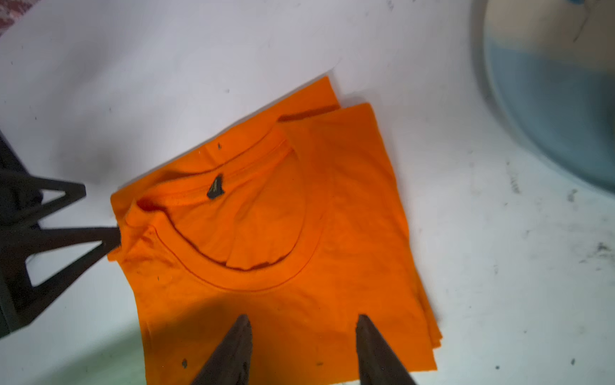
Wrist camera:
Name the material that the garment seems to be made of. Soft woven or knitted fabric.
What's the camera depth reading for the surface at [538, 343] (cm)? Reply in plain English. Depth: 16.3 cm.
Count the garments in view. One garment.
Let me know the depth of the surface at [426, 251]. I need it in cm. Reply in plain English. Estimated at 18.0 cm.
Looking at this photo, what's the depth of the orange shirt at [292, 256] (cm)? Reply in plain English. 19.6 cm, roughly.
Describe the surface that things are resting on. Things are resting on a smooth, pale, whitish-grey surface.
Would you say the surface at [101, 145] lies more than 60 cm from where the camera is? no
